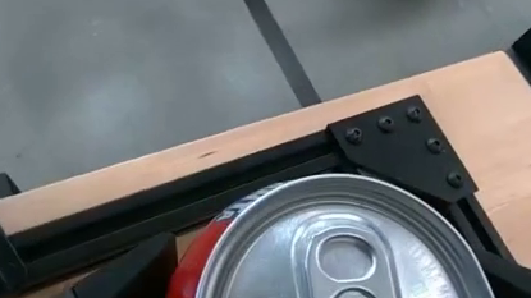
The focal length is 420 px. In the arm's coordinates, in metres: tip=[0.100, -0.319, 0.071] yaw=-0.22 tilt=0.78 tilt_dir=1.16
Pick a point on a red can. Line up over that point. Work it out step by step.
Red can: pixel (332, 296)
Spot straight below the gripper: (315, 251)
Gap right in the picture ≈ -0.009 m (measured parallel to the ground, though from here the point appears right of the landing spot)
Gap up in the picture ≈ -0.016 m
Picture right, in the arm's axes = (cos(yaw), sin(yaw)) = (cos(-0.22), sin(-0.22)) = (0.976, -0.218)
Picture up, in the arm's axes = (-sin(yaw), cos(yaw)) = (0.218, 0.976)
Move = gap right × picture right + gap up × picture up = -0.009 × (0.976, -0.218) + (-0.016) × (0.218, 0.976) = (-0.012, -0.014) m
Goal = tip + move = (0.100, -0.319) + (-0.012, -0.014) = (0.088, -0.333) m
Distance to move = √((-0.012)² + (-0.014)²) = 0.018 m
Lined up before moving (within 0.02 m)? 0.018 < 0.02, so yes
